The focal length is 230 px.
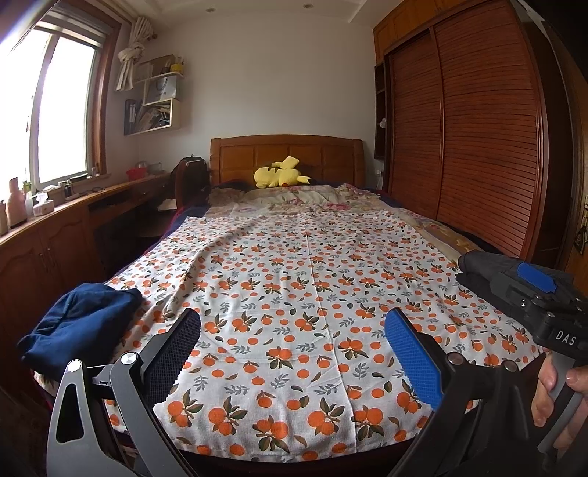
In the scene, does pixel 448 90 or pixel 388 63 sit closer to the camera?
pixel 448 90

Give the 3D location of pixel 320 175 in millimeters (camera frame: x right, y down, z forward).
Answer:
(264, -680, 2054)

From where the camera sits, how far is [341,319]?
0.476 meters

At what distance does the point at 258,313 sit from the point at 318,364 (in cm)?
19.6

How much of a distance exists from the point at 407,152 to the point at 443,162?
46.7cm

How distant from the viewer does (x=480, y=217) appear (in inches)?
32.21

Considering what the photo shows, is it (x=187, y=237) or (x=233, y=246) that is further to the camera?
(x=187, y=237)

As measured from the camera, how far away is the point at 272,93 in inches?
72.27

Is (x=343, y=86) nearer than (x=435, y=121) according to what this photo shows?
No

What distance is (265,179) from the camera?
1.841 metres

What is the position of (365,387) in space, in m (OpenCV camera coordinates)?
(0.117, 0.225, 0.299)

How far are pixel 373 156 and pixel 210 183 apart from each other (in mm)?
1674

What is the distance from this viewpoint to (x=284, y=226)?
3.640 ft

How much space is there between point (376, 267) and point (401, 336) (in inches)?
25.61

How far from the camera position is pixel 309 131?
2.017m

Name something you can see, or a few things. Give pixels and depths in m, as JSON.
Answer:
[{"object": "bed", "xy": [286, 150], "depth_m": 1.988}, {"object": "sheet", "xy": [304, 293], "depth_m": 0.582}]

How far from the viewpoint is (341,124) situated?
2.012m

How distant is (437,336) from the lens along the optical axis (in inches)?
14.65
